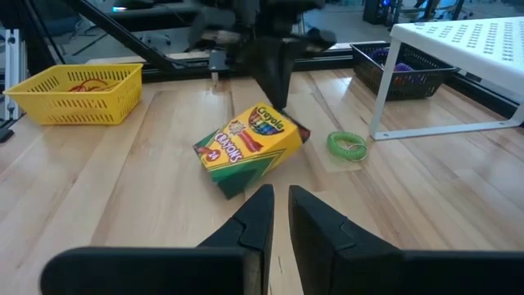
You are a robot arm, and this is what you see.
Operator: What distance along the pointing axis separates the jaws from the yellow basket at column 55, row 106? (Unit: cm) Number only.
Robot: 26.4
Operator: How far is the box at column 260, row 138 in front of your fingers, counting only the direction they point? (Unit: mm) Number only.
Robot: 161
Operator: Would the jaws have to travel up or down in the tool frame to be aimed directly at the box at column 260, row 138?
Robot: down
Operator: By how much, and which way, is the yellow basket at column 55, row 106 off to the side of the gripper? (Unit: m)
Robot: left by 0.292
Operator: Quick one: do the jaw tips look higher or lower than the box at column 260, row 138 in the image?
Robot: lower
